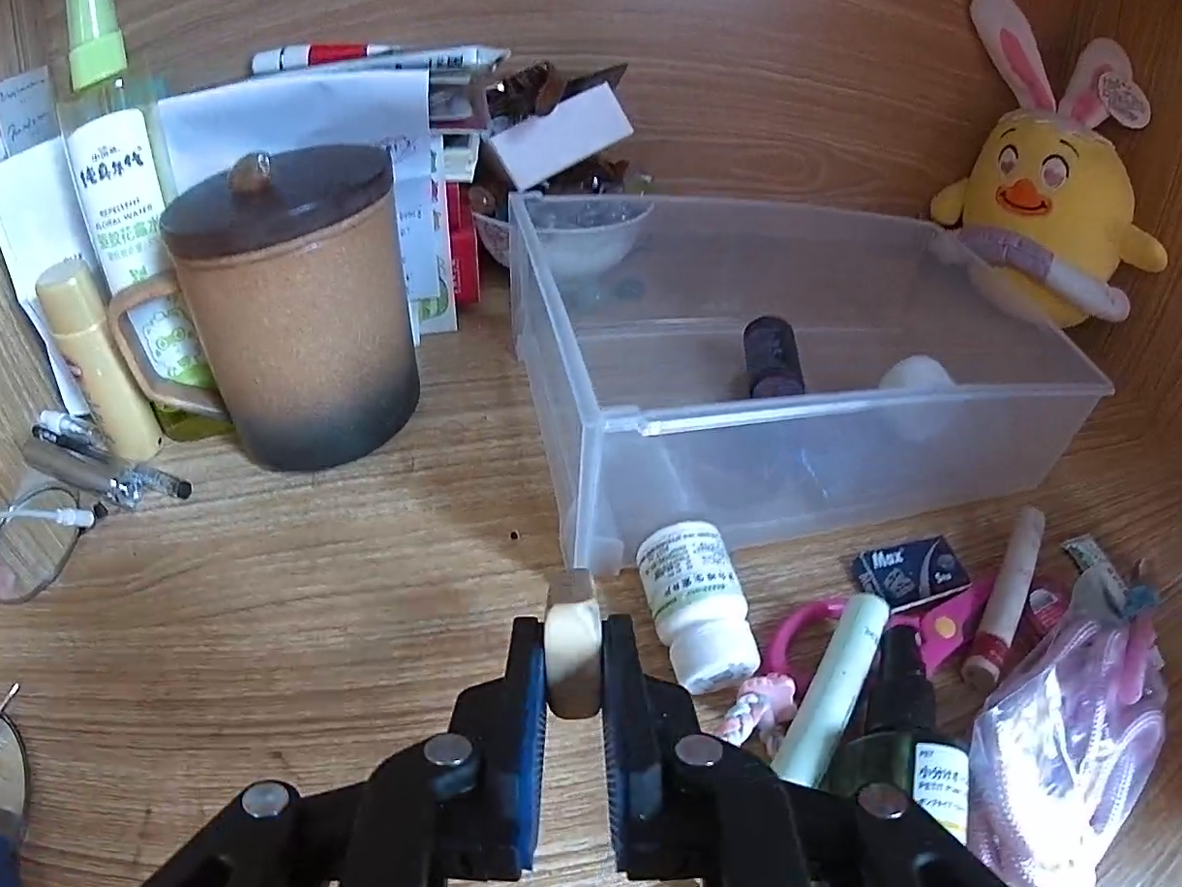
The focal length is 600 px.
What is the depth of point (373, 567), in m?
0.204
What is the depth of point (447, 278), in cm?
28.2
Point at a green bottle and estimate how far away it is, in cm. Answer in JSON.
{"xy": [116, 150], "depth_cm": 14.0}
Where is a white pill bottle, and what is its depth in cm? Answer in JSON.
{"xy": [691, 587], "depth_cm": 17.2}
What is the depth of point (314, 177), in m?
0.170
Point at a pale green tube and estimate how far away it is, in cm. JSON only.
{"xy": [831, 696], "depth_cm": 15.3}
